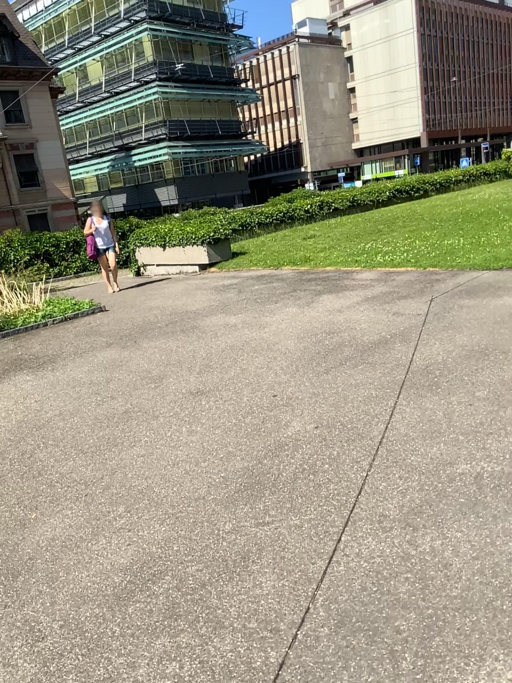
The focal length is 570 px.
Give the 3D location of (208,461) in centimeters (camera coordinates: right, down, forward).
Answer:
(-26, 70, 311)

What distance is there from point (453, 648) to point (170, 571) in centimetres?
108

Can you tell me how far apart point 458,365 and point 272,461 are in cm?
166

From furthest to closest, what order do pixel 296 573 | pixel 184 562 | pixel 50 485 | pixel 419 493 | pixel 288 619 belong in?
pixel 50 485, pixel 419 493, pixel 184 562, pixel 296 573, pixel 288 619

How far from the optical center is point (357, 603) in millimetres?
1915

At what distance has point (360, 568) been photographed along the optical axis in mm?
2078

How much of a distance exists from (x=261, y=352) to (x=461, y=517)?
2.74 m

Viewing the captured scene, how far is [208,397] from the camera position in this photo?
4.05m

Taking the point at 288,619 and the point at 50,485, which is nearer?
the point at 288,619

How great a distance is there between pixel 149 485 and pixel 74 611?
87 cm

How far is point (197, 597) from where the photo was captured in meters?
2.07

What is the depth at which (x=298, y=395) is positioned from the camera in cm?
384

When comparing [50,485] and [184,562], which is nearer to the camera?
[184,562]

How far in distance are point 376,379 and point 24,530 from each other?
2.36 m

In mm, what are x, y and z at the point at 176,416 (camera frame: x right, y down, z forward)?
(-531, 553, 3814)

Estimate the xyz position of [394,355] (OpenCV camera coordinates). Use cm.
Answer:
(107, 16, 431)

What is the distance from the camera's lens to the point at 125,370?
193 inches

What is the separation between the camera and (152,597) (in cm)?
211

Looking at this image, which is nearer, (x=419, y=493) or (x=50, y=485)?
(x=419, y=493)

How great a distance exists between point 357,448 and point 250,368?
1656 mm

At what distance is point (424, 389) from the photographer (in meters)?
3.59

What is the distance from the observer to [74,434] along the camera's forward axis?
147 inches

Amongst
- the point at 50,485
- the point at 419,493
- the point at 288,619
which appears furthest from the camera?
the point at 50,485
